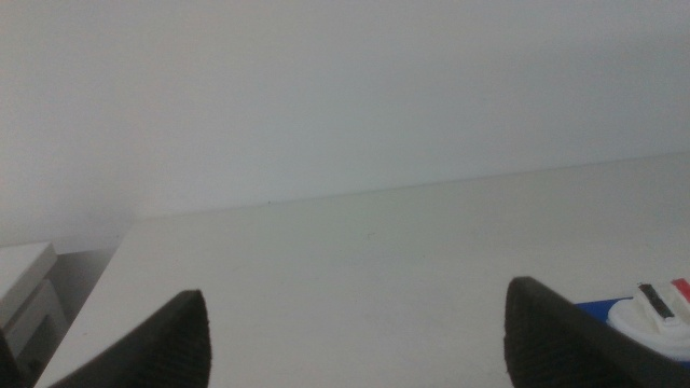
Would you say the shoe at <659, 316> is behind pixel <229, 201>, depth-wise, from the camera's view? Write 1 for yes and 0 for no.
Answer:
0
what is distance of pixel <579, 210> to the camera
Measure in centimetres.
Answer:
59.2 cm
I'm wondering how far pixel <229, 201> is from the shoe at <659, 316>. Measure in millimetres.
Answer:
496 mm
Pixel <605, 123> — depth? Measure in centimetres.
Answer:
68.0 cm
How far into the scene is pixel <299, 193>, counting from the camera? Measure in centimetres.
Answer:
66.7 cm
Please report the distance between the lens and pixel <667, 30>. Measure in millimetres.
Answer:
632 mm
